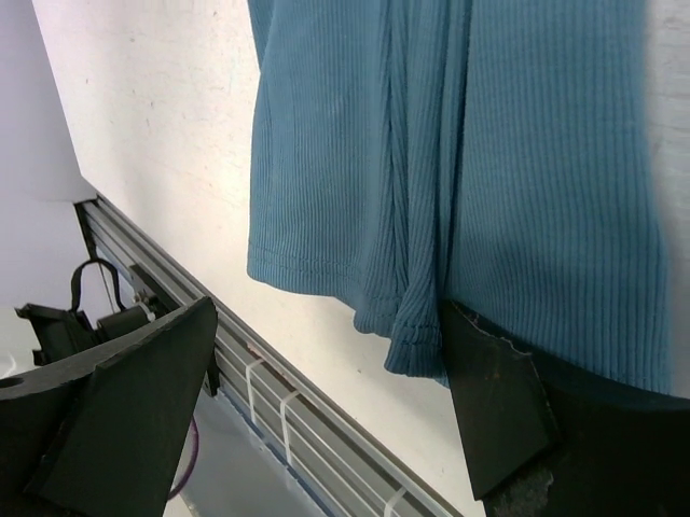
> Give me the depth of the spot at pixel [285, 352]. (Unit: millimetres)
264 mm
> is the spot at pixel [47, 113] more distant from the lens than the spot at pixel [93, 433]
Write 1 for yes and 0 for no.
1
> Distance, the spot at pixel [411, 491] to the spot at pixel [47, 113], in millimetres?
646 mm
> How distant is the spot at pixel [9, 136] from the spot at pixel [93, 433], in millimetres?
647 mm
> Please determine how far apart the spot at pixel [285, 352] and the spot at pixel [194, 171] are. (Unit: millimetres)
135 mm
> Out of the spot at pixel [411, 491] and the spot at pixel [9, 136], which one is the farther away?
the spot at pixel [9, 136]
